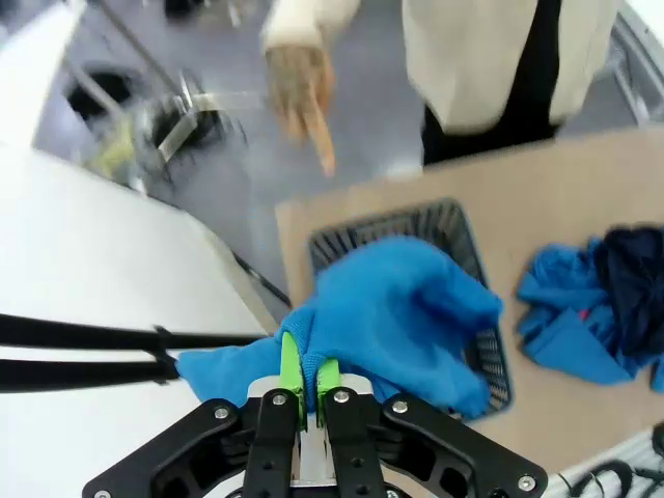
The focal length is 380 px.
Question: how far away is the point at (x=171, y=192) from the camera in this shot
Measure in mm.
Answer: I'd estimate 1734 millimeters.

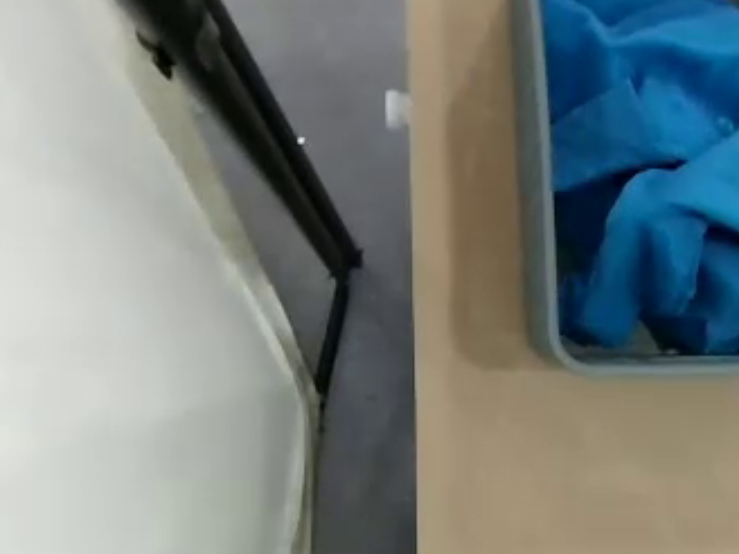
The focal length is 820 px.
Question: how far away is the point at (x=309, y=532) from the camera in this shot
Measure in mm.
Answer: I'd estimate 1366 millimeters.

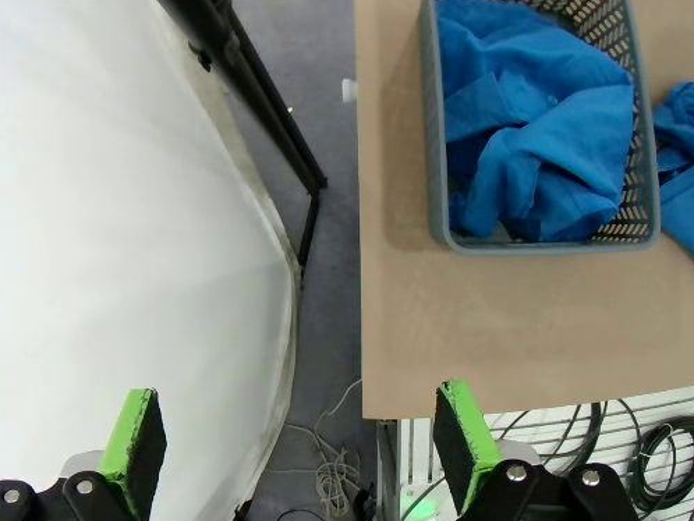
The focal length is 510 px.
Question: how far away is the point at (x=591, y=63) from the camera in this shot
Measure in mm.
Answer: I'd estimate 444 millimeters.

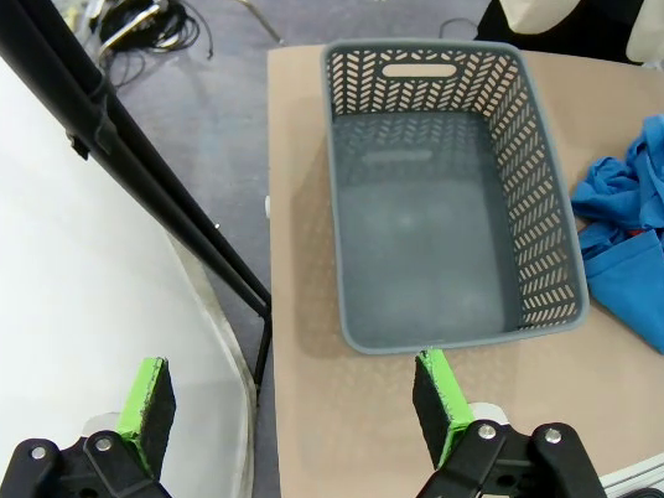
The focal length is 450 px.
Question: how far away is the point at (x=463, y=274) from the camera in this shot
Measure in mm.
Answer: I'd estimate 487 millimeters.

